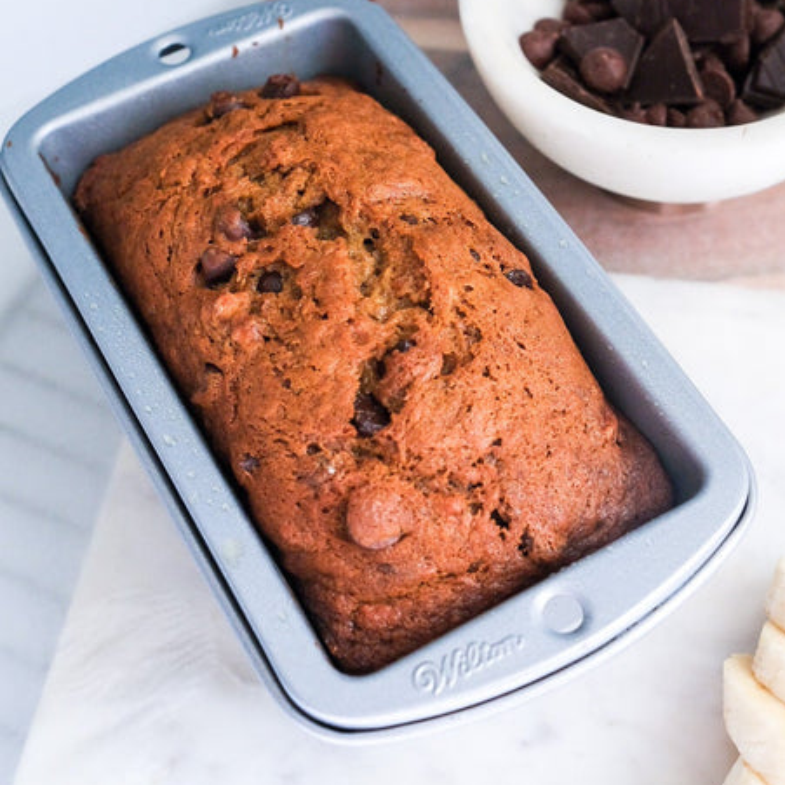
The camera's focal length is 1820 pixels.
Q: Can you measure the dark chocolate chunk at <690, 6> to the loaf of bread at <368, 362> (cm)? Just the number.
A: 12.7
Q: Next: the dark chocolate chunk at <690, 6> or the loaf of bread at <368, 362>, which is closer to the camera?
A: loaf of bread
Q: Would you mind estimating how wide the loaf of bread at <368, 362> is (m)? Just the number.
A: 0.071
